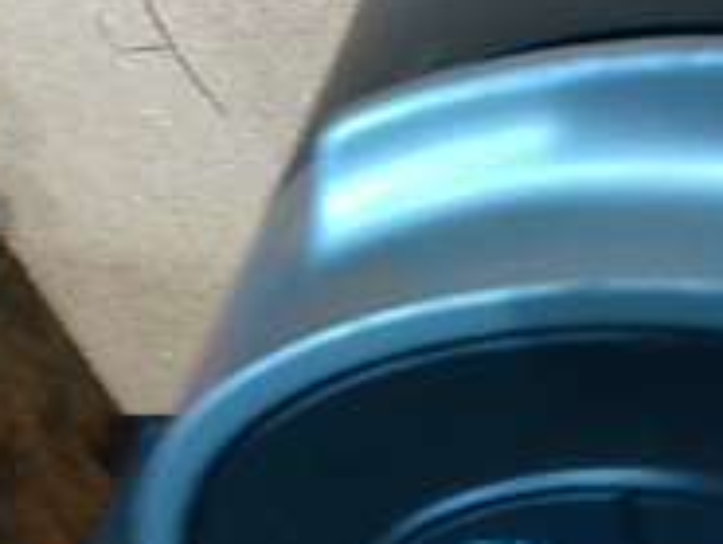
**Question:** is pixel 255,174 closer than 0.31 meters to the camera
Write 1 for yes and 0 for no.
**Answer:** 0

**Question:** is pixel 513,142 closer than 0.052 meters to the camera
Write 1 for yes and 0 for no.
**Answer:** 0

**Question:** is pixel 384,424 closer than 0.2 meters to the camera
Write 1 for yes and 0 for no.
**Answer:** 1

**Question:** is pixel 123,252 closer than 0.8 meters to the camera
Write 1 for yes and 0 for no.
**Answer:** 1

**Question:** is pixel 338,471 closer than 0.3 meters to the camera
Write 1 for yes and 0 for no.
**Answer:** 1

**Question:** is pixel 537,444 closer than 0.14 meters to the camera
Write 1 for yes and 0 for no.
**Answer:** 1

